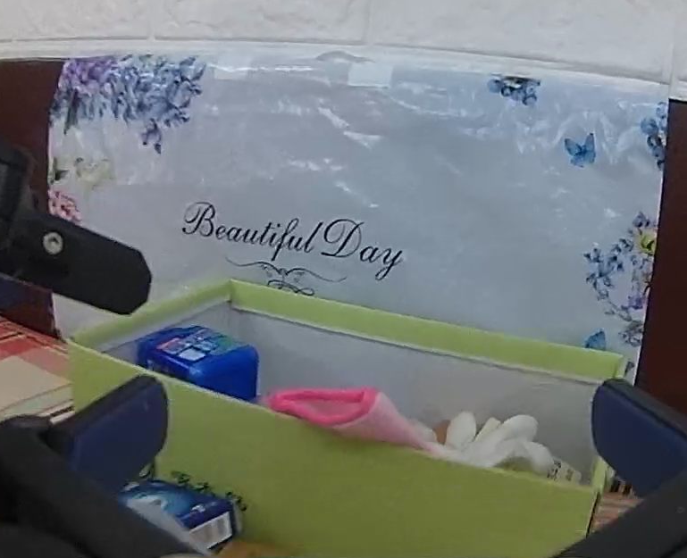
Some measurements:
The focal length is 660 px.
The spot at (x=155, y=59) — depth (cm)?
48.9
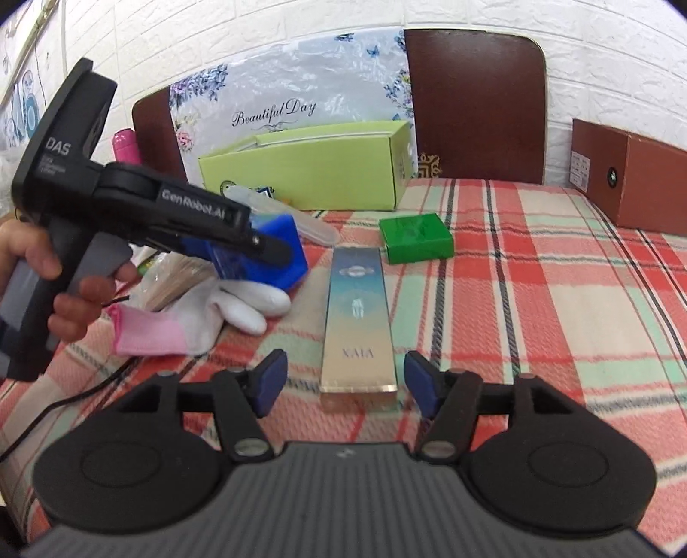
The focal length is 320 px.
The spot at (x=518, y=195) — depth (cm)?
36.3
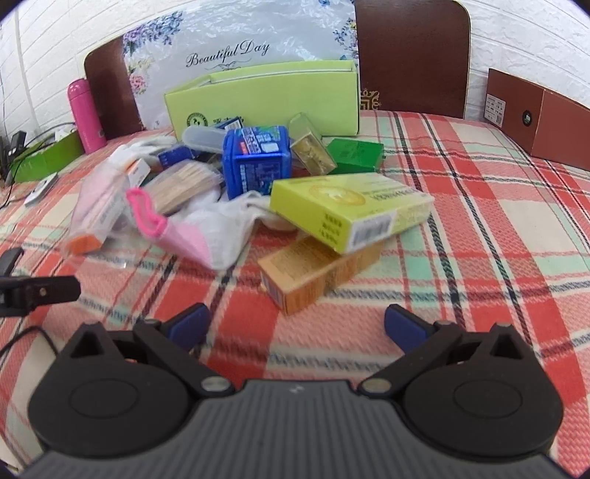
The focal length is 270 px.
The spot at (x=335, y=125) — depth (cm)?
33.7
